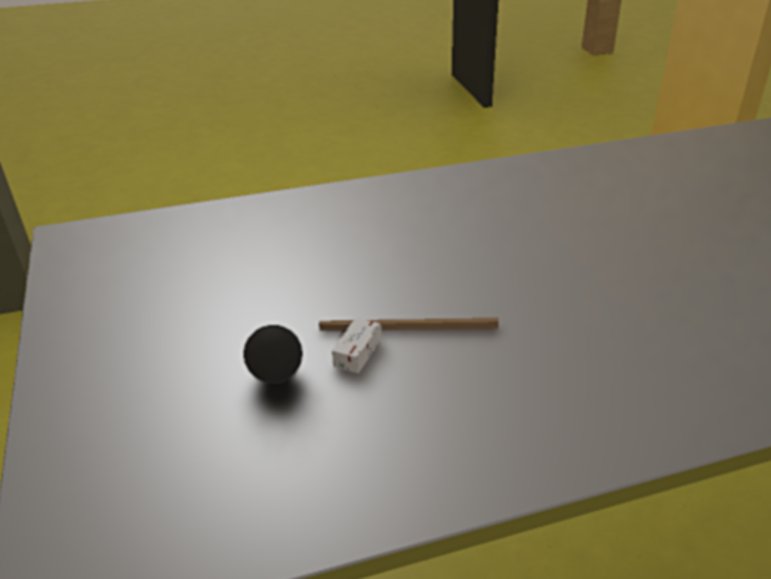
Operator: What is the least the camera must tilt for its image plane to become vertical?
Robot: 36 deg
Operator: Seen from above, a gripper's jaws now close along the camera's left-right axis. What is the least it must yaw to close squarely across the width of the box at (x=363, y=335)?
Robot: 24 deg
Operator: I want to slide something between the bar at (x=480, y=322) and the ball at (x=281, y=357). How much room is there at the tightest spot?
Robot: 62 millimetres
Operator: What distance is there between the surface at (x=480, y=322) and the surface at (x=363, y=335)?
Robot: 150 millimetres
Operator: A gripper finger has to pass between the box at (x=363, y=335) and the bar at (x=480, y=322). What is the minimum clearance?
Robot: 6 millimetres
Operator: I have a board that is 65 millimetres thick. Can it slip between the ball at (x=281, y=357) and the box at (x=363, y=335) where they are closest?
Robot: no
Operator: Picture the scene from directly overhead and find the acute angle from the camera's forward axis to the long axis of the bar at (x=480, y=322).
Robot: 88 deg
